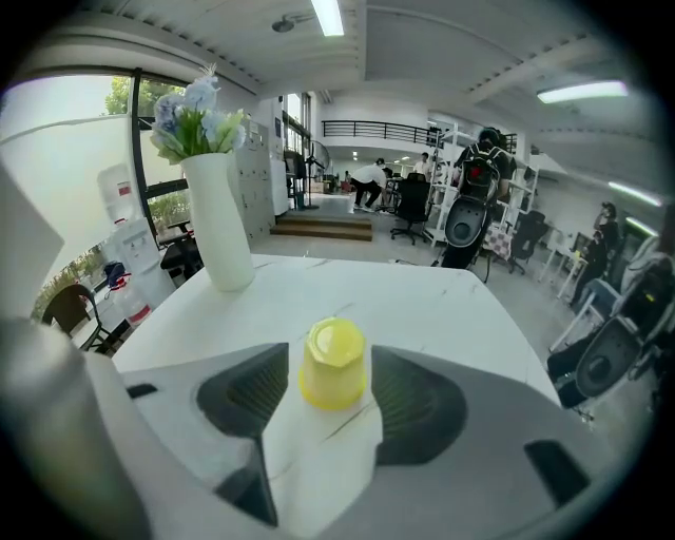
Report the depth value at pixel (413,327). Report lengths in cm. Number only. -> 21.5
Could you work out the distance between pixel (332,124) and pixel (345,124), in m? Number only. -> 0.385
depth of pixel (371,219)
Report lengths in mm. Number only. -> 2894
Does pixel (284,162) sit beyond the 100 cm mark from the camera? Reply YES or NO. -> YES.
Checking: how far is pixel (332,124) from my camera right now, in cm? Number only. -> 385.0
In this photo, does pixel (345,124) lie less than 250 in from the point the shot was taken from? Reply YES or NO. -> YES.
